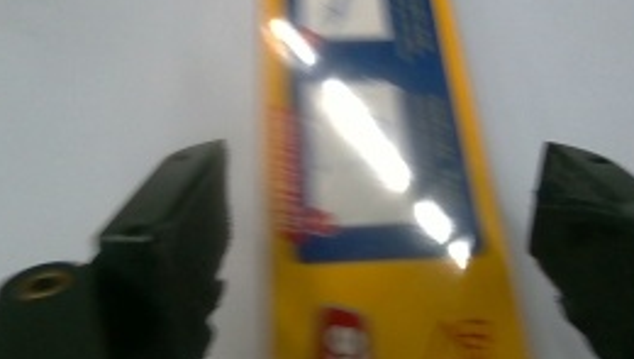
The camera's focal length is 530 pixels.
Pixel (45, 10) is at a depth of 21 cm.
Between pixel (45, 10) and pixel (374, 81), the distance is 14 cm.
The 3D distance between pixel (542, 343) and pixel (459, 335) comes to 4 cm.
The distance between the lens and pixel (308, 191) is 16 cm.
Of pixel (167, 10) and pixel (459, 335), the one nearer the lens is pixel (459, 335).
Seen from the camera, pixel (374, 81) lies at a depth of 18 cm.
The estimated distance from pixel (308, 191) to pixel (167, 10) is 11 cm.
